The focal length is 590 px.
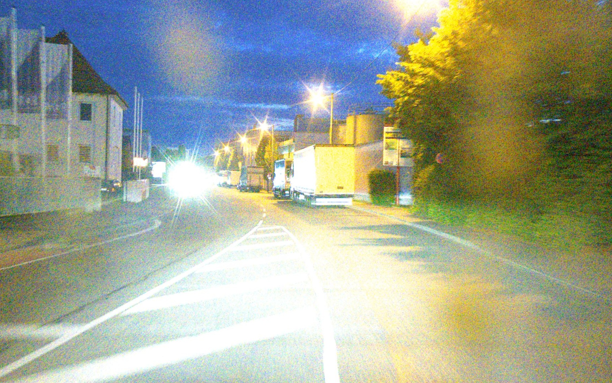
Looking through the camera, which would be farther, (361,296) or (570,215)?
(570,215)

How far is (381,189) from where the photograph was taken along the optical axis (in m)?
40.1

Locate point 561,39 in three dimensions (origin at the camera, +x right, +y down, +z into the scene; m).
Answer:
(5.44, -3.07, 12.45)

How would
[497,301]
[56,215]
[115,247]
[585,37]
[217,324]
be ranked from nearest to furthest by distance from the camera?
1. [217,324]
2. [497,301]
3. [585,37]
4. [115,247]
5. [56,215]

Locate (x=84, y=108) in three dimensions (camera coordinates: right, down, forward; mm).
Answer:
(-16300, -5794, 43393)

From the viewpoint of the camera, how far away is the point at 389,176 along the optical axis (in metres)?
40.1

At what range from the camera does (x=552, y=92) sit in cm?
1509

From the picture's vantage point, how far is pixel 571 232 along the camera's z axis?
1347cm

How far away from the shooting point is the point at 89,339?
19.3 feet

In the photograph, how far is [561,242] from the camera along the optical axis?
13.5m

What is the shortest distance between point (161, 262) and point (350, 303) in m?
5.45

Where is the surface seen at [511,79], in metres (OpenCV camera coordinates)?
(4.89, -2.54, 13.91)

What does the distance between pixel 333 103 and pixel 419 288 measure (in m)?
50.1

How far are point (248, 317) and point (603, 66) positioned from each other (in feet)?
28.8

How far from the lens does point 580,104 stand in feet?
44.1

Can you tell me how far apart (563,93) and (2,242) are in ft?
46.4

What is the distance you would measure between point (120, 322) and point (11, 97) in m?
16.5

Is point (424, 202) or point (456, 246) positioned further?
point (424, 202)

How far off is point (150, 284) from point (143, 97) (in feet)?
122

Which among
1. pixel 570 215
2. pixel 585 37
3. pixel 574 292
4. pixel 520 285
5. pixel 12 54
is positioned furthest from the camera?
pixel 12 54

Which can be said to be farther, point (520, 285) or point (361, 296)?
point (520, 285)

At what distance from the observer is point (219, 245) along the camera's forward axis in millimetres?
15000

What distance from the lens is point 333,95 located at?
5820cm
